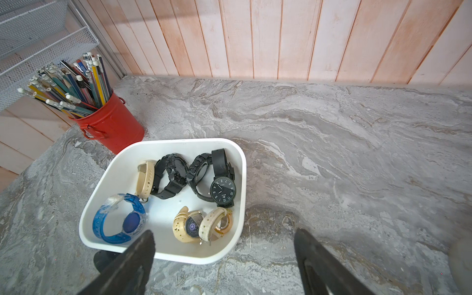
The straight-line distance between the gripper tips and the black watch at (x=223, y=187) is 0.16 m.
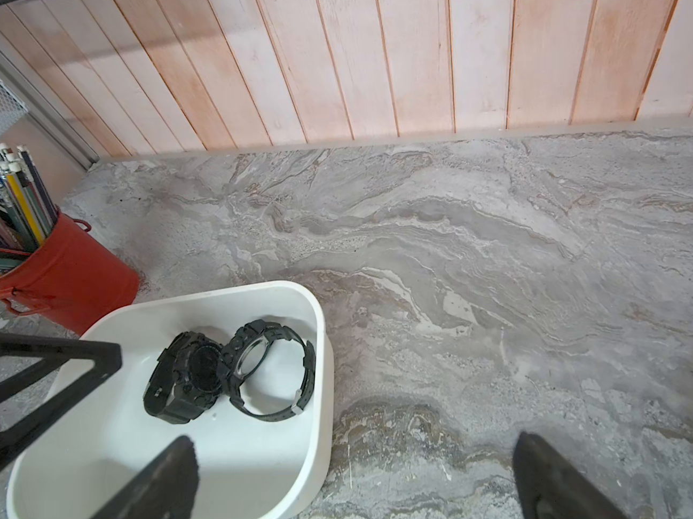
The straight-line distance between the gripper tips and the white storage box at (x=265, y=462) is 0.24 m.
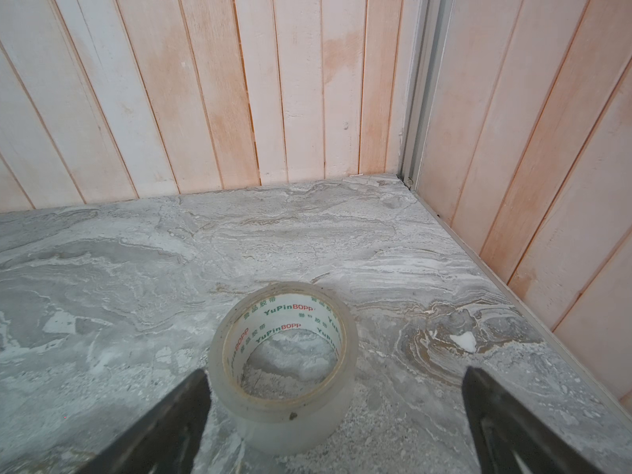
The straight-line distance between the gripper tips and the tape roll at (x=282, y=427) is 0.08 m.
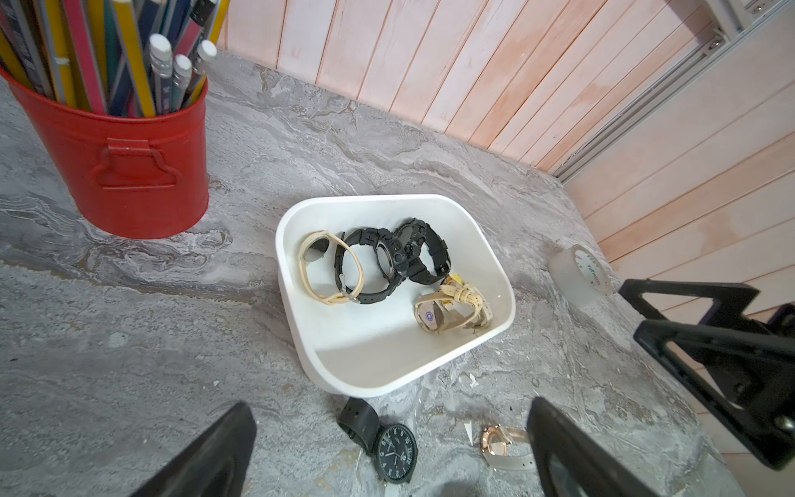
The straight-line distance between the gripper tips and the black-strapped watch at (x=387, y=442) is 0.17 m.
